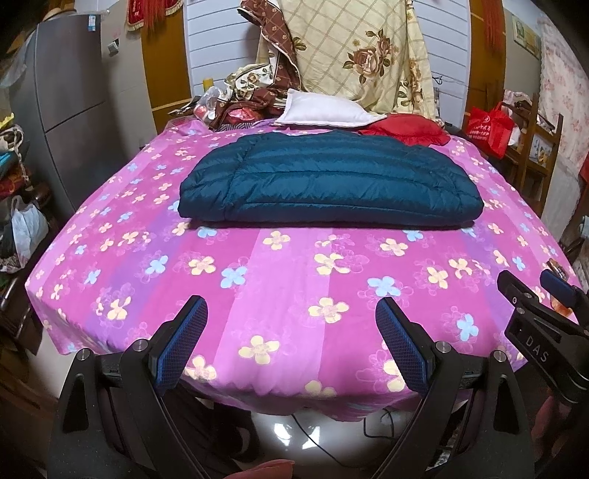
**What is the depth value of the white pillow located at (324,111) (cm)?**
76.4cm

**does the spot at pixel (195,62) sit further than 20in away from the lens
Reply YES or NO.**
YES

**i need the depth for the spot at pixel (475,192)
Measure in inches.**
12.1in

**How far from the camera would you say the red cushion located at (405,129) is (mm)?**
667mm

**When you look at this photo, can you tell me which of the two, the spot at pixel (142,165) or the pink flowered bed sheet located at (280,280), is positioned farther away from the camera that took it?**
the spot at pixel (142,165)

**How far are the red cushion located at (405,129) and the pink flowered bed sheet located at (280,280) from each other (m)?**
0.726m

